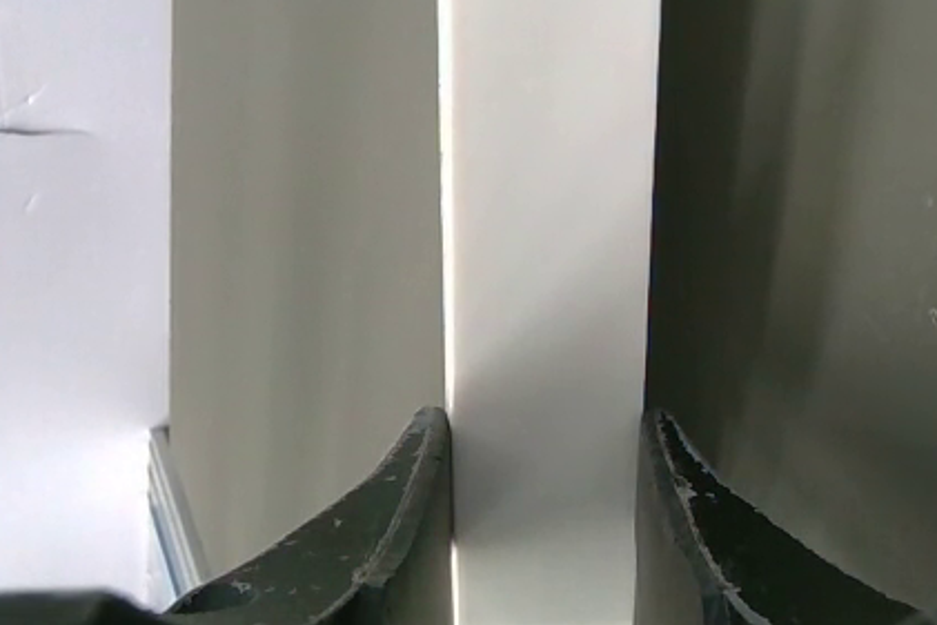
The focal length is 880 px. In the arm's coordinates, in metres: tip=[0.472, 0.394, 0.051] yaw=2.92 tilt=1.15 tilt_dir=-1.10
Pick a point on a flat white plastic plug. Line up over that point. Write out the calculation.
Flat white plastic plug: at (550, 103)
Spot straight below the gripper: (676, 407)
Offset right in the image ≈ 0.017 m, ignoring height (the point only appears left of the landing spot because of the viewpoint)
Offset up in the image ≈ 0.051 m
Image right, in the arm's axes = (cos(yaw), sin(yaw)) = (cos(2.92), sin(2.92)) = (-0.976, 0.220)
Image up, in the arm's axes = (-sin(yaw), cos(yaw)) = (-0.220, -0.976)
Move = offset right × image right + offset up × image up = 0.017 × (-0.976, 0.220) + 0.051 × (-0.220, -0.976) = (-0.028, -0.046) m
Goal = tip + move = (0.472, 0.394) + (-0.028, -0.046) = (0.444, 0.348) m
Length of the move = √((-0.028)² + (-0.046)²) = 0.054 m
Already lined up (within 0.02 m)? 0.054 ≥ 0.02, so no
